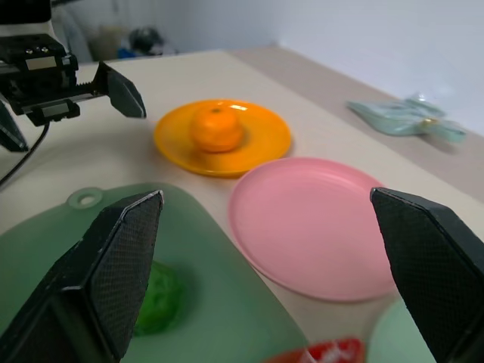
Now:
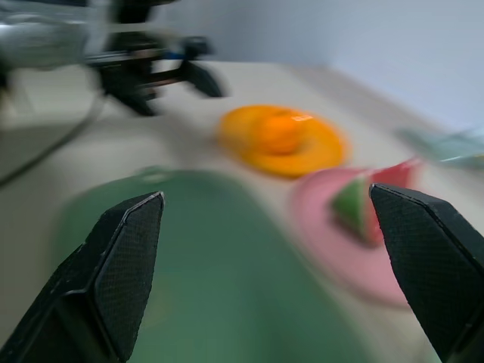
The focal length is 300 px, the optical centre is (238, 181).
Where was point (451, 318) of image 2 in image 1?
on the gripper
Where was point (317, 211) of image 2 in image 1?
[262, 208]
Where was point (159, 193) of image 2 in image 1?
on the gripper
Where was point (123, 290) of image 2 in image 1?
on the gripper
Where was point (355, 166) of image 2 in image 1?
[302, 153]
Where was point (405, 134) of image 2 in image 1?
[355, 108]
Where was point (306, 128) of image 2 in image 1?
[252, 118]
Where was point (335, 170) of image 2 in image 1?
[281, 160]
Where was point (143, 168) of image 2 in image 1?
[76, 192]
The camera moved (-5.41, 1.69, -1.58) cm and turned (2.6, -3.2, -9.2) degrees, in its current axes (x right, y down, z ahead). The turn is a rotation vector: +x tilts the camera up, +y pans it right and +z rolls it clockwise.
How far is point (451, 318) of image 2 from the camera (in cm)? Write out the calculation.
In image 1: it moves with the camera, so can't triangulate
Depth ~ 6.5 cm
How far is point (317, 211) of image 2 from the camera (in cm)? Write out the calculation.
In image 1: (262, 208)
Lens distortion: small
With the camera's turn undone = (262, 208) rotated by (-2.6, 3.2, 9.2) degrees = (273, 227)
Shift in x = 273 - 317 = -44 px
Pixels from centre = 273 - 238 = 35 px
Depth = (focal length * move right - pixels from centre * move ahead) / shift = (300 * (-5.41) - 35 * (-1.58)) / (-44) = (-1623 - (-55.3)) / (-44) = -1567.7 / (-44) = 35.6 cm
